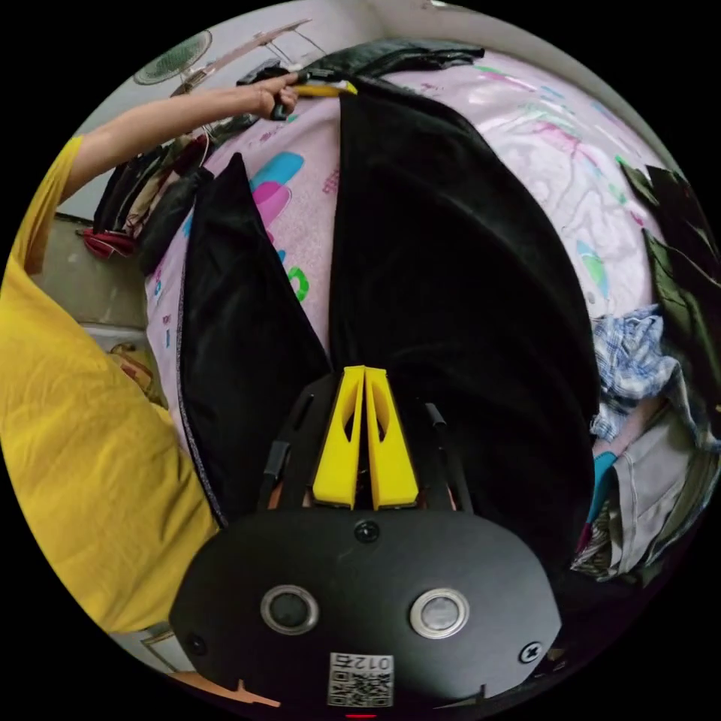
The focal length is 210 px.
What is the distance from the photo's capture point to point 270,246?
0.749 ft

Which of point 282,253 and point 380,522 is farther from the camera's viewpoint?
point 282,253

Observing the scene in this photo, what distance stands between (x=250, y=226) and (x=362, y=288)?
0.213 m

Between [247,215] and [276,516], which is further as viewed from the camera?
[247,215]

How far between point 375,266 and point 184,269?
16.94 inches

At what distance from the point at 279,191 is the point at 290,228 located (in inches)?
4.00

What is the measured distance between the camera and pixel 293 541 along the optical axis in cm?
4.0

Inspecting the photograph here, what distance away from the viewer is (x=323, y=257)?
0.212 metres

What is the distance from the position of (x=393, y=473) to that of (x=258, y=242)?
0.301 m

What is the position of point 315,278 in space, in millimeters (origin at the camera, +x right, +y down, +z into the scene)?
(-46, -96, 213)

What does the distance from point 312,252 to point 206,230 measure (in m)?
0.293

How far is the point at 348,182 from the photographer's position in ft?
0.668

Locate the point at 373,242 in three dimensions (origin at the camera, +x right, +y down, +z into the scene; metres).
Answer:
(0.016, -0.127, 0.193)

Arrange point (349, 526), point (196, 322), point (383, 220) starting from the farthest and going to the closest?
point (196, 322), point (383, 220), point (349, 526)

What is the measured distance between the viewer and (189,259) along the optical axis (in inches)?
12.42

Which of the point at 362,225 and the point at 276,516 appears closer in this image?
the point at 276,516

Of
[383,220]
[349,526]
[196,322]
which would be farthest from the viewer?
[196,322]

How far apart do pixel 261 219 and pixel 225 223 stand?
0.091 metres

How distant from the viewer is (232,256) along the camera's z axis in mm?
256

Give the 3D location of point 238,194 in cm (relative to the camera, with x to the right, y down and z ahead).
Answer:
(-22.2, -31.9, 27.3)

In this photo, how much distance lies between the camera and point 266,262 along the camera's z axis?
0.752ft

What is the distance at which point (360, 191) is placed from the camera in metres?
0.199

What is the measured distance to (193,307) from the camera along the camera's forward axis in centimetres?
29.3
